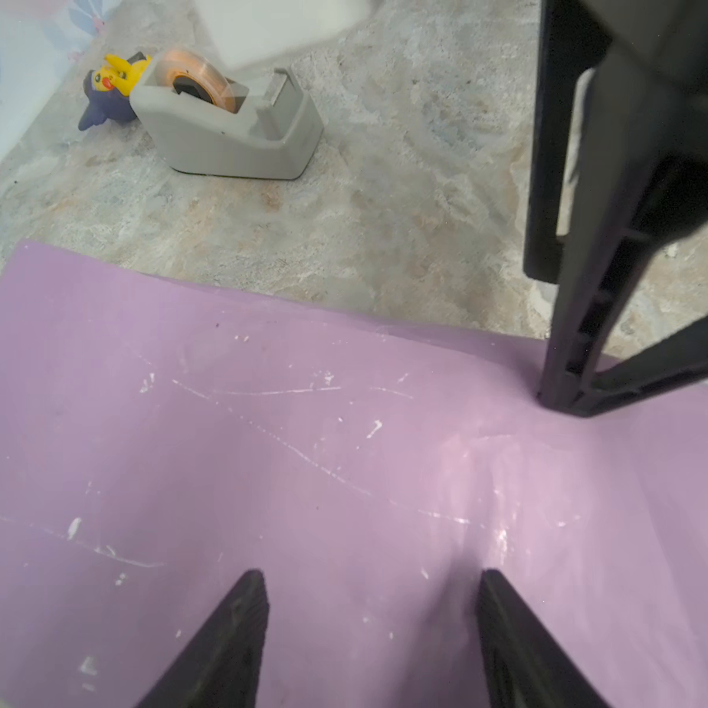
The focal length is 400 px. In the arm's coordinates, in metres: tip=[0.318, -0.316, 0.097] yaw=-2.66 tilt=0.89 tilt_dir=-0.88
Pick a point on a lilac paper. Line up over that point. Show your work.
Lilac paper: pixel (161, 436)
Where the gripper would land: (380, 588)
Gap right in the picture ≈ -0.077 m
Gap up in the picture ≈ 0.043 m
Picture right, in the arm's axes = (cos(yaw), sin(yaw)) = (cos(-2.66), sin(-2.66)) = (-0.886, -0.463)
Picture up, in the arm's axes = (-sin(yaw), cos(yaw)) = (0.463, -0.886)
Move = gap right × picture right + gap up × picture up = -0.077 × (-0.886, -0.463) + 0.043 × (0.463, -0.886) = (0.088, -0.002) m
Goal = tip + move = (0.318, -0.316) + (0.088, -0.002) = (0.406, -0.318) m
Distance to move = √(0.088² + (-0.002)²) = 0.088 m
Lined up before moving (within 0.02 m)? 0.088 ≥ 0.02, so no
